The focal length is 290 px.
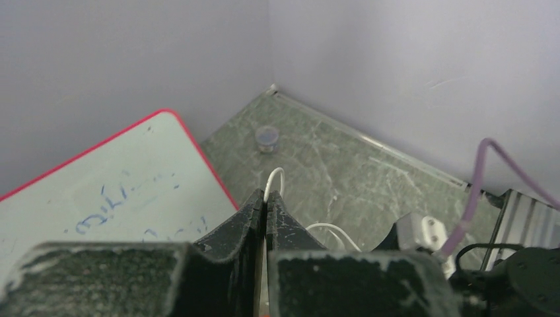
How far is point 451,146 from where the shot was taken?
685 millimetres

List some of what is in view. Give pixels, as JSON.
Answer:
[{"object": "white cable", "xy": [267, 187]}]

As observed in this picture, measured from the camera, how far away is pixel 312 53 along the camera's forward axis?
0.759 m

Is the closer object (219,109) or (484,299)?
(484,299)

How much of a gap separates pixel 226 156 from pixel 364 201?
1.216 ft

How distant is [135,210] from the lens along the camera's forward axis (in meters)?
0.485

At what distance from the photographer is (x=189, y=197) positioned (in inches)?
20.66

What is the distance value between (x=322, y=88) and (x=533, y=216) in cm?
58.4

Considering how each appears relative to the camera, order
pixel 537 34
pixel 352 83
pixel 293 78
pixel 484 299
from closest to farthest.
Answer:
pixel 484 299, pixel 537 34, pixel 352 83, pixel 293 78

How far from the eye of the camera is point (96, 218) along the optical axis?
0.459 metres

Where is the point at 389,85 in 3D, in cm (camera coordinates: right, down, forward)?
(26.3, -17.9, 67.9)

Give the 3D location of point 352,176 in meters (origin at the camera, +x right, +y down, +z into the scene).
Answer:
(0.183, 0.041, 0.708)

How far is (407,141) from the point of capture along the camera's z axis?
0.757m

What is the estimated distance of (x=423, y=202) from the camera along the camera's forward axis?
658mm

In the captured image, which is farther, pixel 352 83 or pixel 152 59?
pixel 352 83

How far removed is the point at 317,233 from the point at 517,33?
508 mm

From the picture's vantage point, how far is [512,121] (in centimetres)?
56.0

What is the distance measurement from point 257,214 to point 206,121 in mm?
708
